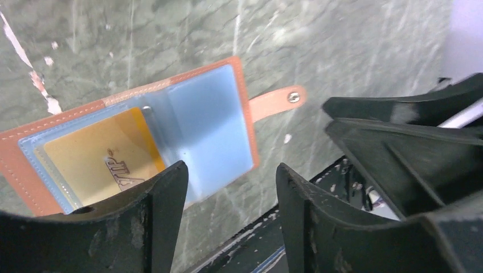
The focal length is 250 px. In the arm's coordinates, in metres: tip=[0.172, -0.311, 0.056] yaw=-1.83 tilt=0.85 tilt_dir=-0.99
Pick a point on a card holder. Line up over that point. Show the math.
Card holder: pixel (81, 154)
Where the gripper would land: (194, 145)
Offset right in the picture: about -0.072 m
Offset up in the picture: about 0.008 m, ignoring height (the point only appears below the landing spot because of the viewpoint)
Picture right, in the arm's axes = (cos(yaw), sin(yaw)) = (cos(-1.83), sin(-1.83)) = (-0.256, -0.967)
Picture up, in the arm's axes = (-sin(yaw), cos(yaw)) = (0.967, -0.256)
Move = offset right * picture right + offset up * picture up = -0.072 * (-0.256, -0.967) + 0.008 * (0.967, -0.256) = (0.026, 0.068) m
New position = tip + move = (0.172, -0.311) + (0.026, 0.068) = (0.198, -0.243) m
Length of the move = sqrt(0.026^2 + 0.068^2) = 0.073 m
Lined up before moving (within 0.02 m)? 0.073 >= 0.02, so no
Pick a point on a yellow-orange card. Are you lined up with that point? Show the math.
Yellow-orange card: pixel (105, 156)
Where the gripper would land: (194, 145)
Offset right in the picture: about -0.060 m
Offset up in the picture: about 0.004 m
Picture right, in the arm's axes = (cos(yaw), sin(yaw)) = (cos(-1.83), sin(-1.83)) = (-0.256, -0.967)
Picture up, in the arm's axes = (-sin(yaw), cos(yaw)) = (0.967, -0.256)
Move = offset right * picture right + offset up * picture up = -0.060 * (-0.256, -0.967) + 0.004 * (0.967, -0.256) = (0.019, 0.057) m
New position = tip + move = (0.172, -0.311) + (0.019, 0.057) = (0.191, -0.254) m
Length of the move = sqrt(0.019^2 + 0.057^2) = 0.060 m
Lined up (within 0.02 m)? 0.060 >= 0.02, so no
